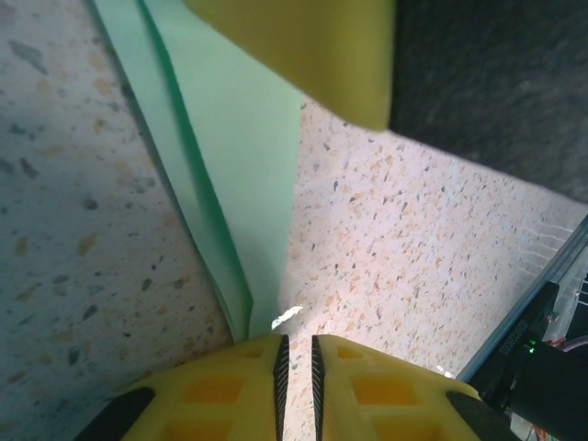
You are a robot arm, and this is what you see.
(1) The paper at (198, 89), left or right of the fingertips, and how much in millimeters? Count right as positive.
Solution: -18
